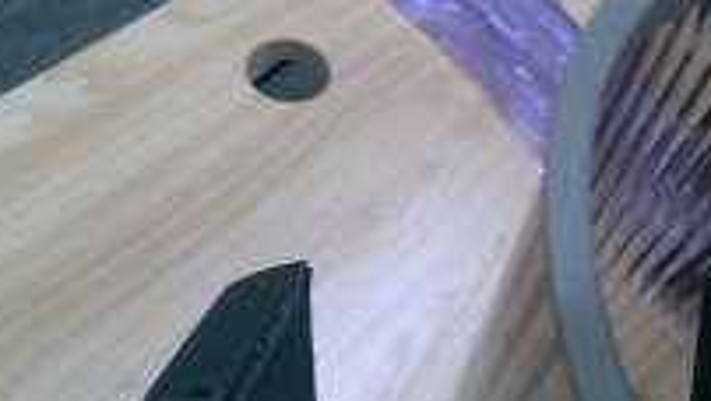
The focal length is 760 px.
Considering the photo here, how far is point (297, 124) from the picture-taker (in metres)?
0.447

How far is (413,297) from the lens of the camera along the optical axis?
1.287ft

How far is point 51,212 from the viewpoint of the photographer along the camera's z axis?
400 millimetres

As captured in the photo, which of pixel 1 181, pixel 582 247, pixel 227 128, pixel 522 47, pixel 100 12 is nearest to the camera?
pixel 582 247

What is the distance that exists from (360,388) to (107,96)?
8.57 inches

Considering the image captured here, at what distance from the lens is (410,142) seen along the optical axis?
0.449 metres

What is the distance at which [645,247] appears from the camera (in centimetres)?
22.0

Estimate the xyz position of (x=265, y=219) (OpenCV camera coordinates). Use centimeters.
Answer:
(-4.6, 1.1, 41.0)

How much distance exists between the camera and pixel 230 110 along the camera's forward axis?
0.448 meters

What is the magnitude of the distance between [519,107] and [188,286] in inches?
8.91

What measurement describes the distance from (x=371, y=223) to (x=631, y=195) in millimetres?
219

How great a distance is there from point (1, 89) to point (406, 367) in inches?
42.71

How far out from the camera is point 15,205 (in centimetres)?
40.0

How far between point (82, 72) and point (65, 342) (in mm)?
165

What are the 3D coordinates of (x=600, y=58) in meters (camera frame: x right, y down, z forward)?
(0.044, -0.026, 0.137)

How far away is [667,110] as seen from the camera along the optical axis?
0.191m

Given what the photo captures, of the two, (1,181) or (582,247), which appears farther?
(1,181)

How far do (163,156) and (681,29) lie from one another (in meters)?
0.307

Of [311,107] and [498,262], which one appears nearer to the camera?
[498,262]

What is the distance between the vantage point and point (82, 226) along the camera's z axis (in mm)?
397

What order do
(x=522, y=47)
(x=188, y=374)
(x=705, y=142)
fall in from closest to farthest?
1. (x=188, y=374)
2. (x=705, y=142)
3. (x=522, y=47)

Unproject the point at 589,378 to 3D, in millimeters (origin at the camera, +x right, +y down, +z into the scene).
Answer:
(33, 25, 102)

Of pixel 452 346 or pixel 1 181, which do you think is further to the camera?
pixel 1 181
